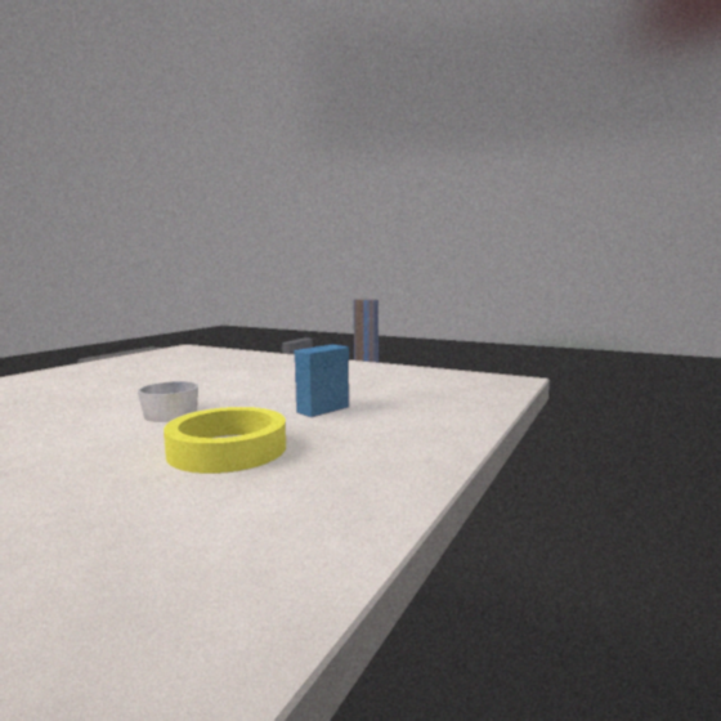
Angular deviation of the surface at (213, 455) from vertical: 0 degrees
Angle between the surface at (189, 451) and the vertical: 0 degrees
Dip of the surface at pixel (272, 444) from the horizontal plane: 90 degrees
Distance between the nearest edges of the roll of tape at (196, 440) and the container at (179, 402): 5.8 centimetres
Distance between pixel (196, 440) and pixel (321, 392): 16.4 centimetres
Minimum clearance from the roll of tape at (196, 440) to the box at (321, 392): 5.9 centimetres
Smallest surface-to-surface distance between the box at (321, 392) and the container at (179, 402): 10.1 centimetres
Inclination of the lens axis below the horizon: 11 degrees
